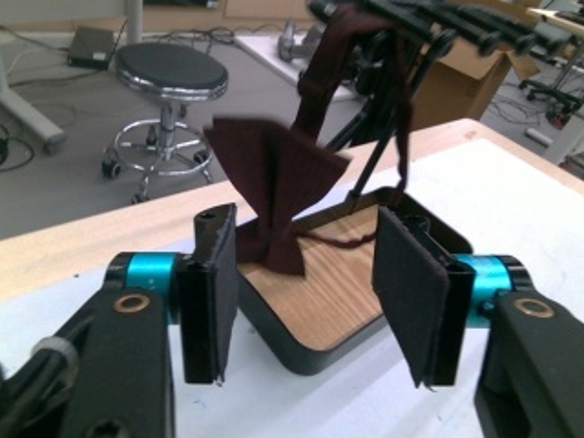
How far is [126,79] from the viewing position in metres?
0.987

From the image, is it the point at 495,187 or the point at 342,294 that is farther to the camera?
the point at 495,187

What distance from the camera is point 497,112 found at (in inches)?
108.25

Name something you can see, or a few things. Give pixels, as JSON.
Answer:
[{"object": "bow tie", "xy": [274, 196]}]

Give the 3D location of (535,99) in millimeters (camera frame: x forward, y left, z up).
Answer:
(3177, -1887, 930)

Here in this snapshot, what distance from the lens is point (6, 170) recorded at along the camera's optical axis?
1.175 metres

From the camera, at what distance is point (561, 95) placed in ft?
10.196

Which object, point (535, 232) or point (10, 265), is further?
point (535, 232)

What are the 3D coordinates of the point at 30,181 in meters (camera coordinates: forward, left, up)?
(1.169, 0.808, 0.115)

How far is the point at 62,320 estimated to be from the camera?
0.749 ft

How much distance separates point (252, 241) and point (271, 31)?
9.373 feet

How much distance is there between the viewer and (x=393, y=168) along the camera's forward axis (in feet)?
1.561

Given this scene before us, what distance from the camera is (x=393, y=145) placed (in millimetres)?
558

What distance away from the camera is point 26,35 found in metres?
1.876

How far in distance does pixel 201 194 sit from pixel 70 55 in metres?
1.813

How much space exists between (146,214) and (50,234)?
0.254ft

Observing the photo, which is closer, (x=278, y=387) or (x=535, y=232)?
(x=278, y=387)

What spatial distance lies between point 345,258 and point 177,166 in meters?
1.139
